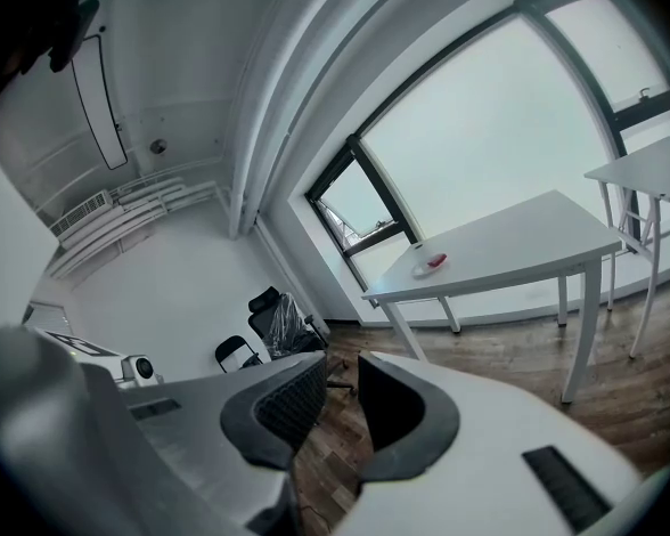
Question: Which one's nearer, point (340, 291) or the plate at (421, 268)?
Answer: The plate at (421, 268), it seems.

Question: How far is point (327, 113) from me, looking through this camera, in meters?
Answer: The depth is 1.02 meters.

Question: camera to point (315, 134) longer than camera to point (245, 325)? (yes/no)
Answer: no

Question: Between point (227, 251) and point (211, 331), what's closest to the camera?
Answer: Point (211, 331) is closest.

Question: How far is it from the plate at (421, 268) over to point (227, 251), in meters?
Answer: About 2.60 meters apart.

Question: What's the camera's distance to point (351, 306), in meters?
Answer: Roughly 2.07 meters from the viewpoint.

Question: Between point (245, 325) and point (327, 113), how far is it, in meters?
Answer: Close to 2.63 meters.

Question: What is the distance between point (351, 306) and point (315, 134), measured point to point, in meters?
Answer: About 1.83 meters apart.

